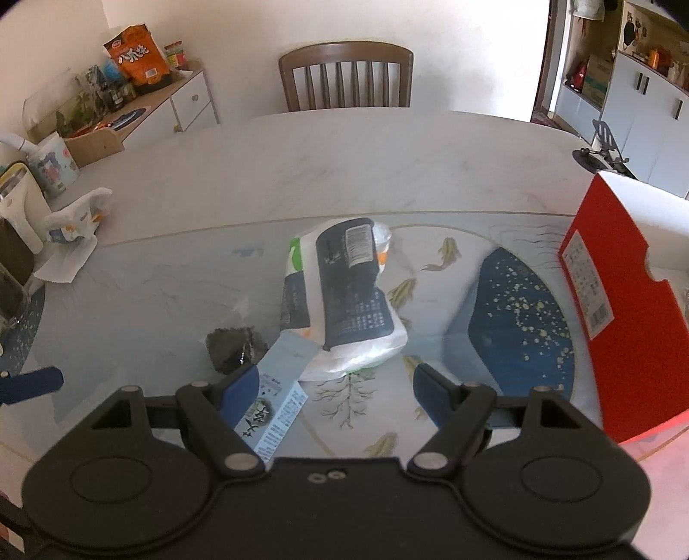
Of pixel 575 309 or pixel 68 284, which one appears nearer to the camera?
pixel 575 309

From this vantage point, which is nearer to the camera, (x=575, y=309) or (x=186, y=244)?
(x=575, y=309)

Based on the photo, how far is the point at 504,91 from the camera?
94.9cm

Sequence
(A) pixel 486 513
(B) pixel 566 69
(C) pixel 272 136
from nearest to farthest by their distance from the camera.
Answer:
(A) pixel 486 513
(C) pixel 272 136
(B) pixel 566 69

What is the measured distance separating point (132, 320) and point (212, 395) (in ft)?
0.784

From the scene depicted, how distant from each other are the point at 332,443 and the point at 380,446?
3.2 cm

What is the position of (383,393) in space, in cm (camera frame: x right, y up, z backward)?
(3.3, -6.9, -21.9)

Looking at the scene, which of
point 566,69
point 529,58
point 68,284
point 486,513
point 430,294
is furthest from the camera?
point 566,69

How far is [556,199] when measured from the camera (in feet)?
1.099

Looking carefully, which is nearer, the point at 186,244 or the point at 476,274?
the point at 476,274

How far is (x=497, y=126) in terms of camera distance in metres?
0.453

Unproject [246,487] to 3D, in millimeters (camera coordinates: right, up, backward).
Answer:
(-16, -34, -48)

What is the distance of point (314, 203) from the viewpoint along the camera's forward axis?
34.6 cm

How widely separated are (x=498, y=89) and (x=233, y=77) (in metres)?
1.012

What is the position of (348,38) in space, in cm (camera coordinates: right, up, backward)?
(4.1, 87.9, -84.4)

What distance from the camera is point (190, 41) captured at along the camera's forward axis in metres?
0.789

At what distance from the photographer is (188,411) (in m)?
0.072

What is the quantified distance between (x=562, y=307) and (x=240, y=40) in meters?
1.200

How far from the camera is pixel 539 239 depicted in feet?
0.967

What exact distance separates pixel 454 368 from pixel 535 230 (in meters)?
0.199

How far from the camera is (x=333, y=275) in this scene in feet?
0.738

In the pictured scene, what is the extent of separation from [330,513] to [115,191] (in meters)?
0.580

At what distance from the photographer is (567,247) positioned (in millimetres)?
257
